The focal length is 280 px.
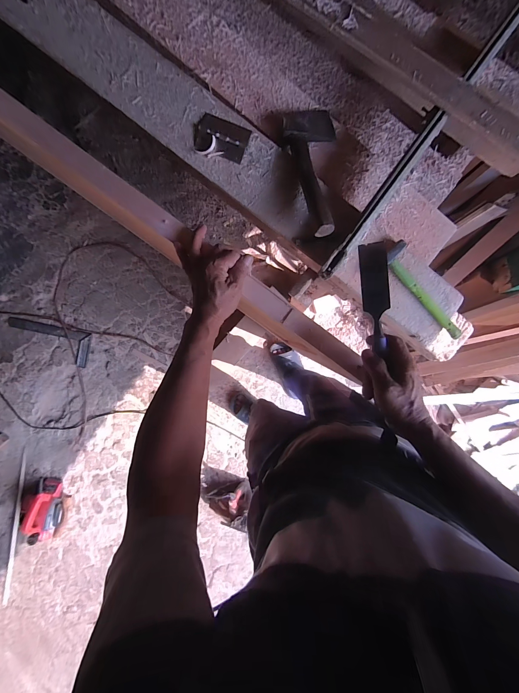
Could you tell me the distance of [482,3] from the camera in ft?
2.03

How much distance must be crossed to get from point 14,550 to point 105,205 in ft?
5.24

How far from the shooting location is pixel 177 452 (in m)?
0.33

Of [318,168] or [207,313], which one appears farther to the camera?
[318,168]

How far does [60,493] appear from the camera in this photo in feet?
4.09

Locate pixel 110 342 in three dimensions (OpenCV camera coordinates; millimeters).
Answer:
(-671, -16, 1256)

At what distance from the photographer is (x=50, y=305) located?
4.021ft

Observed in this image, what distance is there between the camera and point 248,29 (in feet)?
1.99

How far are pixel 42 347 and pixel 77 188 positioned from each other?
700 mm

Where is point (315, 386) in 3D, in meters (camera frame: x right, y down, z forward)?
(0.161, 0.117, 0.803)

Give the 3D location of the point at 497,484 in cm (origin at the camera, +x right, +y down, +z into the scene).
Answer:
(28.4, 16.4, 33.2)

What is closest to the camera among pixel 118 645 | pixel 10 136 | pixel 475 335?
pixel 118 645

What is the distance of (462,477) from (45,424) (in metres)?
1.54

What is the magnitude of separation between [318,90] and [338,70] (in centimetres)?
6.2

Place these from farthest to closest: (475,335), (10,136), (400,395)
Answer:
(10,136) → (475,335) → (400,395)

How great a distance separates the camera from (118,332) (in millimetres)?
1255

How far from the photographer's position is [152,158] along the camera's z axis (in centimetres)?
113.3

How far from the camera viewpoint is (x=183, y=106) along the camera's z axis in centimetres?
55.9

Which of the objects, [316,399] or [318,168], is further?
[316,399]

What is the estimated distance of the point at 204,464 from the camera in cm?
130.9

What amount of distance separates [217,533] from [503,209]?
65.93 inches

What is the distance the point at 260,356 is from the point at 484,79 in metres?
1.04

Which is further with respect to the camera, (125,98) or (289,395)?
(289,395)
